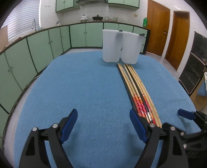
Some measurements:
The spot at 133,128 closer than the blue mat @ 77,84?
yes
Could you figure out which of the spot at 49,61 and the spot at 147,107 is farther away?
the spot at 49,61
The spot at 137,43 and the spot at 64,43: which is further from the camera?
the spot at 64,43
